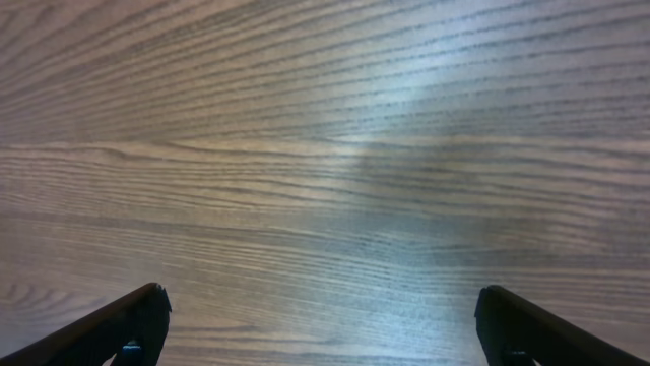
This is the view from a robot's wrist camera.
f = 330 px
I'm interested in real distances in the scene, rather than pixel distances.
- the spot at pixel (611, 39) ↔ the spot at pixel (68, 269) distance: 50 centimeters
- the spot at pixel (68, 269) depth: 36 centimeters
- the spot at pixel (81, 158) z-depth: 31 centimeters
